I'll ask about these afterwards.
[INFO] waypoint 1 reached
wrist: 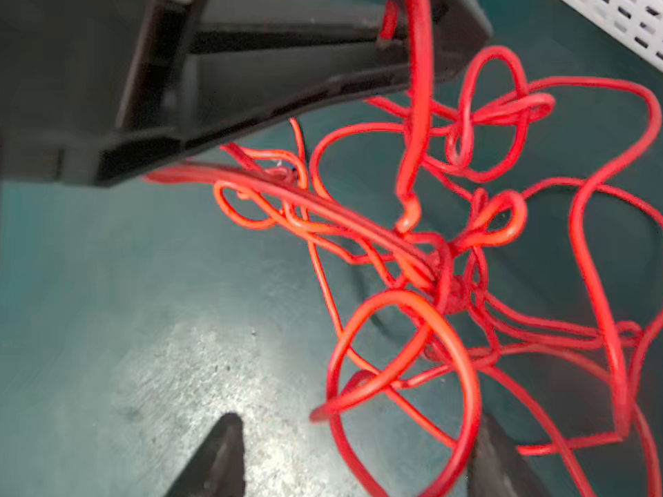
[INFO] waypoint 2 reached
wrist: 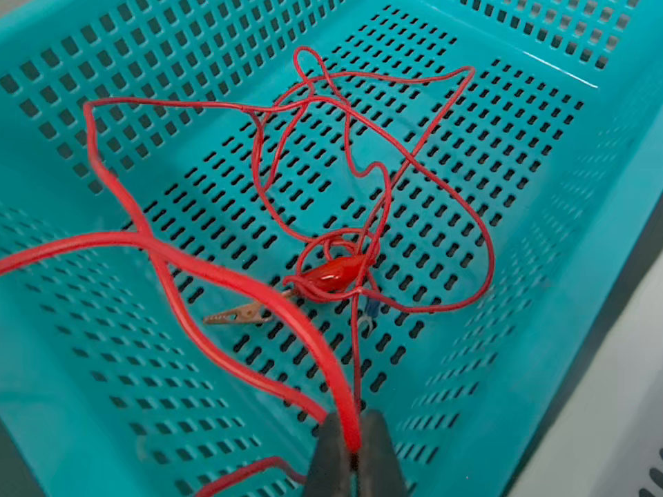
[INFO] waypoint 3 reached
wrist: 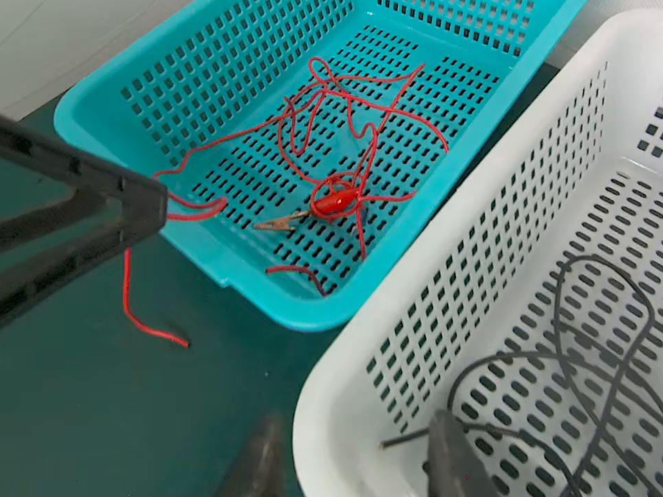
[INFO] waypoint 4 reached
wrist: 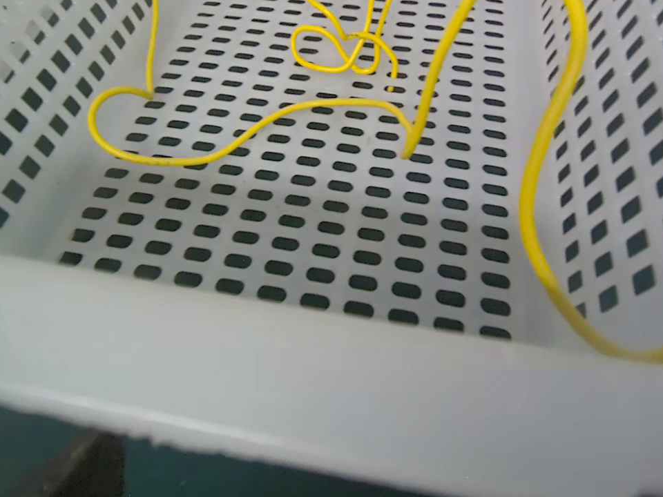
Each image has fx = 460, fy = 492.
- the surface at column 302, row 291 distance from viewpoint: 0.173 m
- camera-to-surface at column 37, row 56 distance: 0.179 m
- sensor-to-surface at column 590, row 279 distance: 0.146 m
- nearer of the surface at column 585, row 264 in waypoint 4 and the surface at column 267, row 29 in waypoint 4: The surface at column 585, row 264 in waypoint 4
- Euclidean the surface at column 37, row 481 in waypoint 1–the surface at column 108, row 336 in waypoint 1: 0.067 m
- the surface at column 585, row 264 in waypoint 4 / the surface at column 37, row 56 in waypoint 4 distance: 0.213 m
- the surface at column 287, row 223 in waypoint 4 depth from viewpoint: 0.188 m
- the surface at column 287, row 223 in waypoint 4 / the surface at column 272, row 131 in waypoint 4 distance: 0.045 m
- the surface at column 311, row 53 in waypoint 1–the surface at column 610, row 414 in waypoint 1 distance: 0.173 m
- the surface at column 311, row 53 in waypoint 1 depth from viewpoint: 0.090 m
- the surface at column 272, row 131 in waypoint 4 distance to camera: 0.207 m
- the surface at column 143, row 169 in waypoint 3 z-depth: 0.377 m
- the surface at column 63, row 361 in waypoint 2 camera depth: 0.141 m
